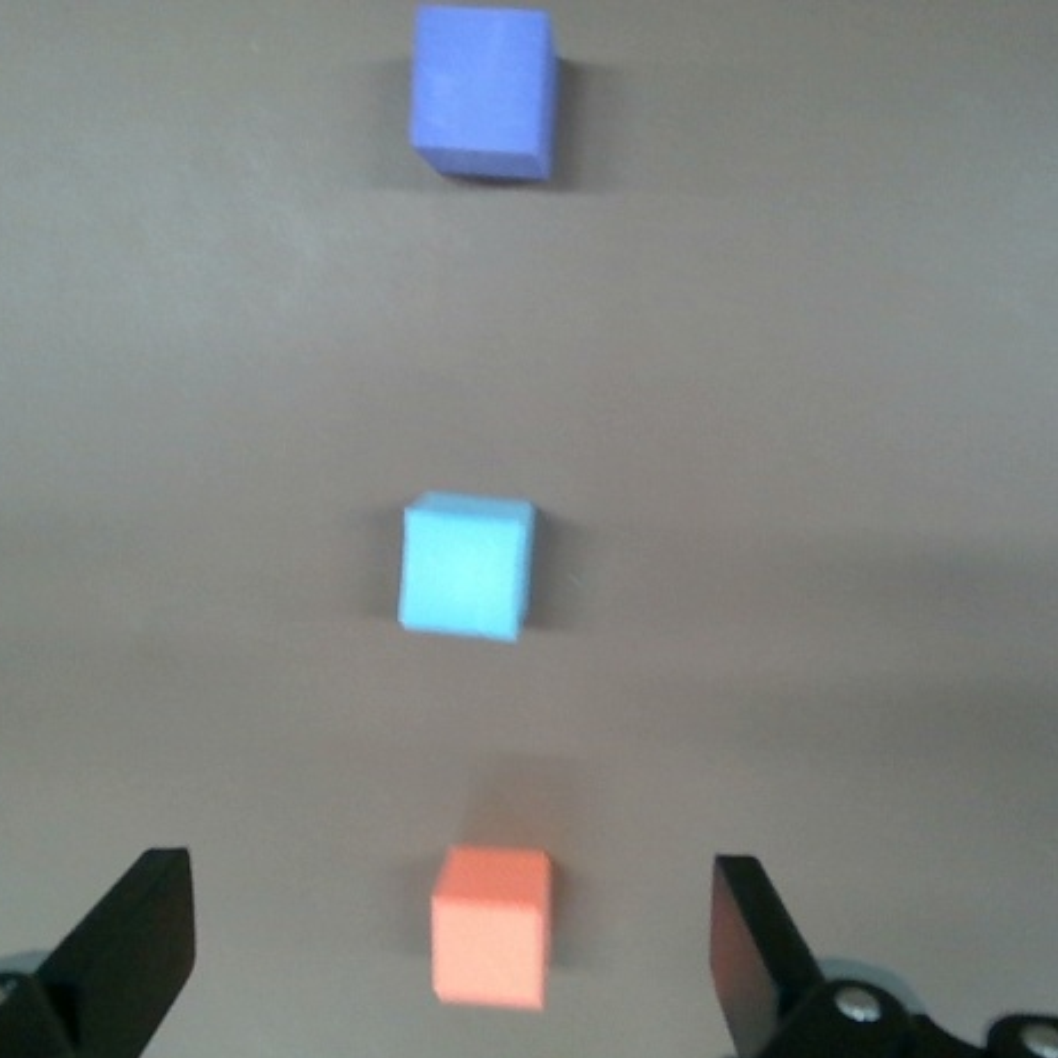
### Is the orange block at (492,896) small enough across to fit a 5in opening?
yep

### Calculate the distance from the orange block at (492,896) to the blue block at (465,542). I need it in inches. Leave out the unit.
8.2

